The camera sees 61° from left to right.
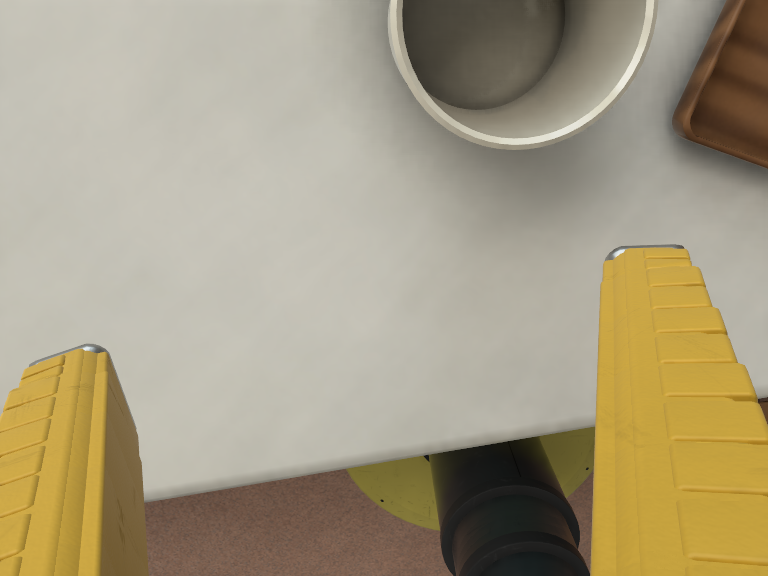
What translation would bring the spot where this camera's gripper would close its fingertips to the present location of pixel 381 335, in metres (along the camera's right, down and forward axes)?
(0.004, 0.012, 0.196)

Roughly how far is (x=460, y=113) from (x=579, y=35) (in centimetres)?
6.1

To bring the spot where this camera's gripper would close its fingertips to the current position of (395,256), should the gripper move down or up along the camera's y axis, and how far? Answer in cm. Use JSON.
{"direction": "up", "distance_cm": 3.1}

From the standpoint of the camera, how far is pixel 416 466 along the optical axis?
1047mm

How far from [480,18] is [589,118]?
0.329ft

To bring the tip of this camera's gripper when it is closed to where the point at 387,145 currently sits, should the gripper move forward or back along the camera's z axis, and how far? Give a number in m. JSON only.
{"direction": "forward", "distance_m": 0.161}

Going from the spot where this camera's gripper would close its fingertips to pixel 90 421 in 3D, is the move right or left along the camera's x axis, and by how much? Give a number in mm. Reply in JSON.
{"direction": "left", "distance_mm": 51}

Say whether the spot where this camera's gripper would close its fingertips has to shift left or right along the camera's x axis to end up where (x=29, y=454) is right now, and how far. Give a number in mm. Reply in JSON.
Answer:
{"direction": "left", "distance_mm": 55}

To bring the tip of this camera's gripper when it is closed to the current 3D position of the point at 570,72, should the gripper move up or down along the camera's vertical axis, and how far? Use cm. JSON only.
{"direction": "up", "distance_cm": 10.6}

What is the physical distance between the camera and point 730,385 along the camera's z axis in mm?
95

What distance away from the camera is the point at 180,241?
1.124ft

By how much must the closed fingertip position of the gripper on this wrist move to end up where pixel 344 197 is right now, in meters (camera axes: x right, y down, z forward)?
(-0.015, -0.061, 0.169)

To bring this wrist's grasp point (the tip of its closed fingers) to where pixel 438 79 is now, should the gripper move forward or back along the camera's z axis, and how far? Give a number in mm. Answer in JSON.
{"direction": "forward", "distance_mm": 145}

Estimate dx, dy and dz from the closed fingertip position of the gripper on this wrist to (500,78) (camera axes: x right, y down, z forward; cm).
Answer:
(6.1, -11.4, 14.5)

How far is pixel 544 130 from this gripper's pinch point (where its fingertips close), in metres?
0.12

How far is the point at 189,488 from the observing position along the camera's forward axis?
15.65 inches

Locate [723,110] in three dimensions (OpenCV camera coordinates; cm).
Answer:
(16.7, -8.7, 32.4)

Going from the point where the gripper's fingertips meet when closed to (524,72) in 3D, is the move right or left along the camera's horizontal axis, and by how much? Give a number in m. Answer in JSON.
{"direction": "right", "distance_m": 0.072}

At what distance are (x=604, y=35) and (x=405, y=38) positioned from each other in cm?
9.2

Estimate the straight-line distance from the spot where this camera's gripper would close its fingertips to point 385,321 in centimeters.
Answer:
19.4
